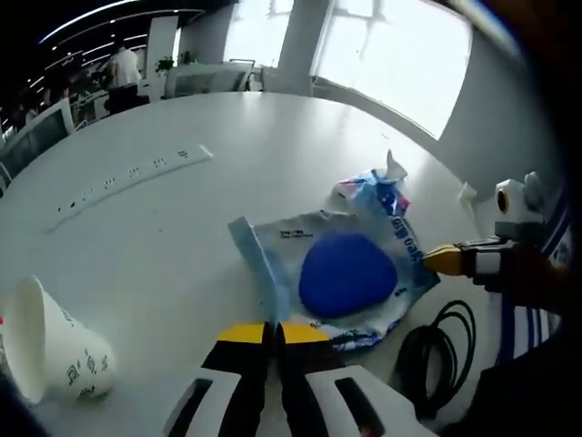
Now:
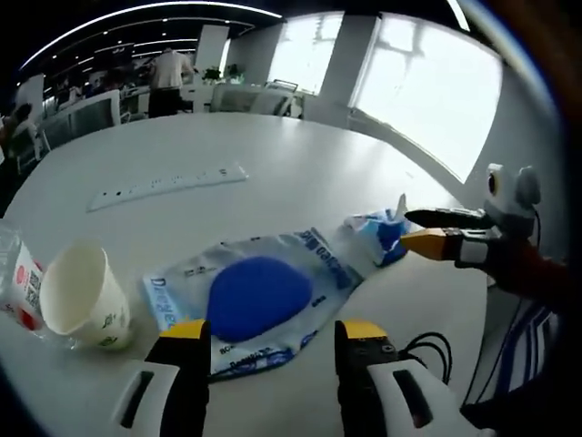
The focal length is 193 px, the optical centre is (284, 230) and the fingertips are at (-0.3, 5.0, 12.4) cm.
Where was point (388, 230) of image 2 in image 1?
[384, 191]
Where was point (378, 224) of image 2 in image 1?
[374, 187]
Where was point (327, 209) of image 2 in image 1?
[304, 179]
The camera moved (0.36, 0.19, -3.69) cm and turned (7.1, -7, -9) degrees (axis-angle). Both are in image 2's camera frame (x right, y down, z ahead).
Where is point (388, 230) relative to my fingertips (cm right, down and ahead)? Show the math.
Match in image 1: (384, 191)
Lens distortion: too large to triangulate
Estimated depth ~ 27.5 cm
Right of the camera ~ 16.6 cm
Down from the camera ~ 0.0 cm
From the fingertips = (right, down, depth) - fingertips = (16.6, 0.0, 27.5) - (-0.3, 5.0, 12.4) = (16.9, -5.0, 15.1) cm
Between the fingers? no
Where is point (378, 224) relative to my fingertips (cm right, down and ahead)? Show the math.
Match in image 1: (374, 187)
Lens distortion: too large to triangulate
Estimated depth ~ 28.4 cm
Right of the camera ~ 15.3 cm
Down from the camera ~ -1.0 cm
From the fingertips = (right, down, depth) - fingertips = (15.3, -1.0, 28.4) - (-0.3, 5.0, 12.4) = (15.6, -6.0, 16.0) cm
Between the fingers? no
